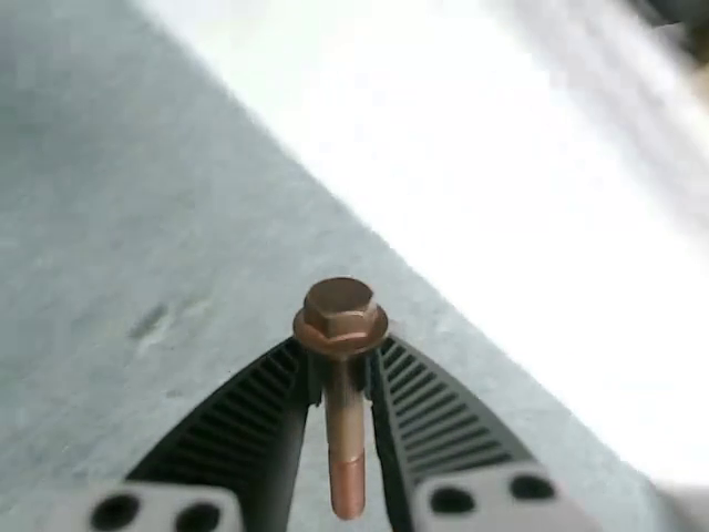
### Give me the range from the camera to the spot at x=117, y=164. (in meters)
0.367 m

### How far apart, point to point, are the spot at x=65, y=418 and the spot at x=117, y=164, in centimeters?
17.9 cm

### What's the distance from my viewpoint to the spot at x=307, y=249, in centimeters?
42.6 cm

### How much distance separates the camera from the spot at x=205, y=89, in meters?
0.429 m

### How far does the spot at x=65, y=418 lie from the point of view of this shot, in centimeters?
29.6 cm

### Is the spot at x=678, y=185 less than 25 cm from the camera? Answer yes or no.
No

